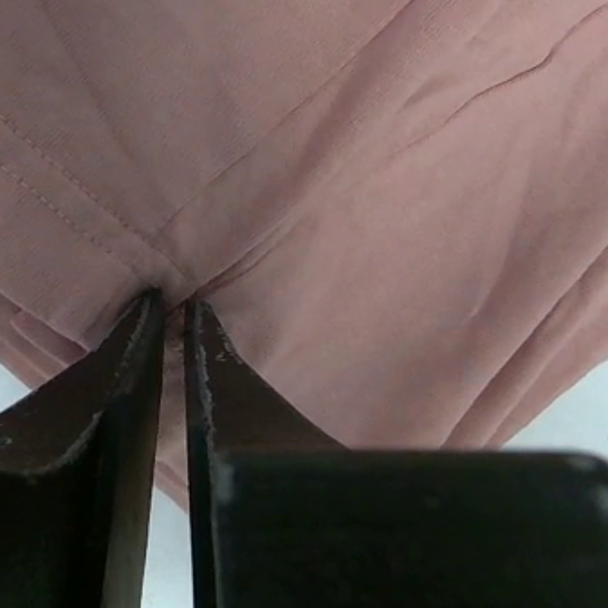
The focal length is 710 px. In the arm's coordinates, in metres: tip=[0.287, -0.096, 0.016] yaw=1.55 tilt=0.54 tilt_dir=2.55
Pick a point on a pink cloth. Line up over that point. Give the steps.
Pink cloth: pixel (403, 76)
Where the gripper would land: (169, 305)
Gap right in the picture ≈ 0.047 m
Gap up in the picture ≈ 0.048 m
Picture right, in the arm's axes = (cos(yaw), sin(yaw)) = (cos(1.55), sin(1.55)) = (0.021, 1.000)
Picture up, in the arm's axes = (-sin(yaw), cos(yaw)) = (-1.000, 0.021)
Move = gap right · picture right + gap up · picture up = 0.047 · (0.021, 1.000) + 0.048 · (-1.000, 0.021) = (-0.047, 0.048) m
Target = tip + move = (0.287, -0.096) + (-0.047, 0.048) = (0.240, -0.048) m
Distance to move = √((-0.047)² + 0.048²) = 0.067 m
Lined up before the move (within 0.02 m)? 0.067 ≥ 0.02, so no
